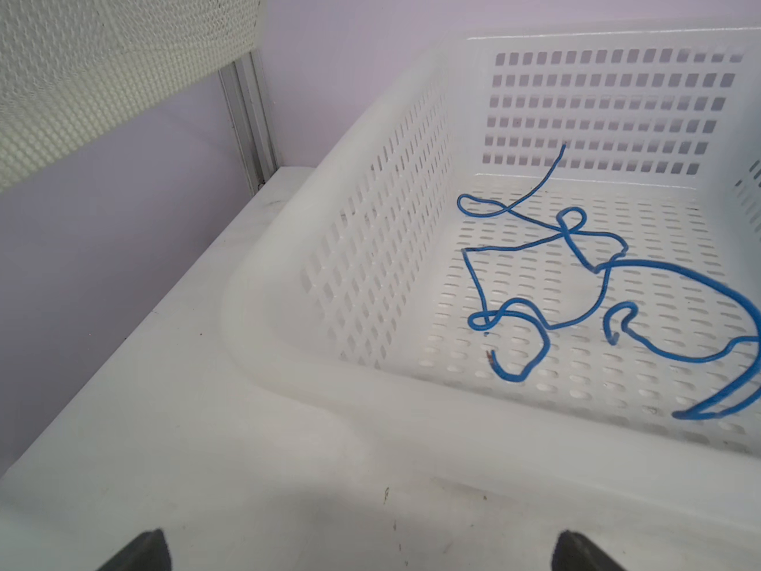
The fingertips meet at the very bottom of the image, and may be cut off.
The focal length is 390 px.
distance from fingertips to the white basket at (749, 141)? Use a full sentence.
Right now, the white basket is 377 mm from the gripper tips.
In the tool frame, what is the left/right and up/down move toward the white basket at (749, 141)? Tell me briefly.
The gripper should go 279 mm right and 78 mm up.
